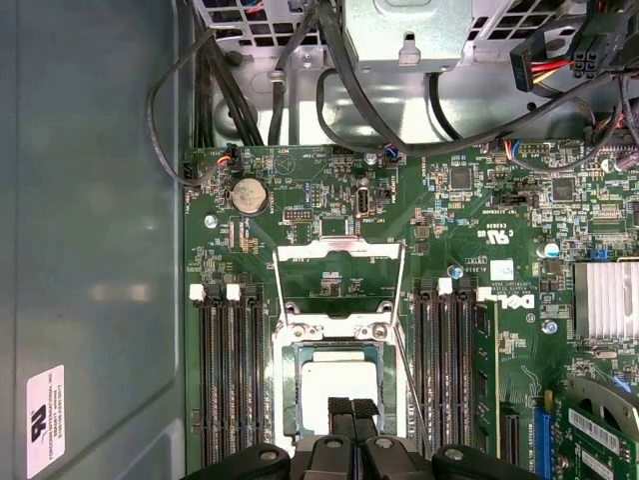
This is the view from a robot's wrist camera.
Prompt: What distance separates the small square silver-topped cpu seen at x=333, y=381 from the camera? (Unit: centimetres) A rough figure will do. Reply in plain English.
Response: Looks like 22cm.

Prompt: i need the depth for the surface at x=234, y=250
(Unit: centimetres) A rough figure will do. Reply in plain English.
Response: That's 23cm.

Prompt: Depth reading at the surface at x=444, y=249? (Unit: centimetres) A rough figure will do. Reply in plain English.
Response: Maybe 23cm.

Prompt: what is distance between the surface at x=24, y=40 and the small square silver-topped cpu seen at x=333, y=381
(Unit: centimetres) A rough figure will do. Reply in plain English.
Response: Straight line: 20cm.

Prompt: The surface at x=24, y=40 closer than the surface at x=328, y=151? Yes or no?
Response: yes

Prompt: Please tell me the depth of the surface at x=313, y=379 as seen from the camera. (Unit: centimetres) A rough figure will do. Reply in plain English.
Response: It's roughly 22cm from the lens.

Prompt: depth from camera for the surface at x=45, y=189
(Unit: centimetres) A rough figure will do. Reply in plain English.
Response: Depth: 13cm.

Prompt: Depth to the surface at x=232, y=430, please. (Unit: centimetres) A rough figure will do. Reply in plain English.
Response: Roughly 23cm from the viewpoint.

